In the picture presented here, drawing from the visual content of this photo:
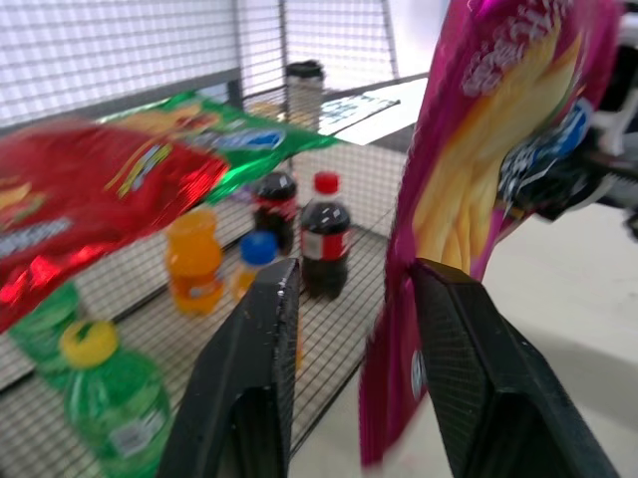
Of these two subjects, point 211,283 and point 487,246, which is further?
point 211,283

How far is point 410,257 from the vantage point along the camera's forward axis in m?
0.103

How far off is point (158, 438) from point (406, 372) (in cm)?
24.6

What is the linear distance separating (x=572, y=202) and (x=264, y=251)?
0.218m

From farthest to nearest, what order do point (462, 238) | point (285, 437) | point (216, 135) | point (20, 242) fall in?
point (216, 135)
point (20, 242)
point (462, 238)
point (285, 437)

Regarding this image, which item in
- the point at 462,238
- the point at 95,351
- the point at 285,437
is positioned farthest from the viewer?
the point at 95,351

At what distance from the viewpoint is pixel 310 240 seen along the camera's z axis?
0.434 meters

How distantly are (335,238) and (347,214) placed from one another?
0.102 feet

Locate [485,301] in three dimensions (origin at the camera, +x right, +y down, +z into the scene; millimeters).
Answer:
(32, 11, 74)

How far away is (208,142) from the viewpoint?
0.944 feet

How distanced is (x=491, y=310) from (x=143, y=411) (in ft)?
0.854

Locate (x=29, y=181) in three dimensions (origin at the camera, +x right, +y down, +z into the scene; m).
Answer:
(-0.175, -0.036, 0.236)

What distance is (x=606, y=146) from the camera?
22.7cm

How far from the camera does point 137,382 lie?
0.839 ft

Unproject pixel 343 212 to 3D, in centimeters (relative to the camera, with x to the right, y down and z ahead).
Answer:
(2.7, -3.1, 43.6)

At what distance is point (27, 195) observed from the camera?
22.6cm

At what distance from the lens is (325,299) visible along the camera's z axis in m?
0.479

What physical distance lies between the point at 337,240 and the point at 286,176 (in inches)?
4.59

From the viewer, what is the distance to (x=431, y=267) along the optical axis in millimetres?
91

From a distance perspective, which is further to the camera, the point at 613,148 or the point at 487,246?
the point at 613,148

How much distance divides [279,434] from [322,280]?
0.393 metres

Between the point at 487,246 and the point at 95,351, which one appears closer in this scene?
the point at 487,246

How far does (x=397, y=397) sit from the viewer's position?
0.363 ft
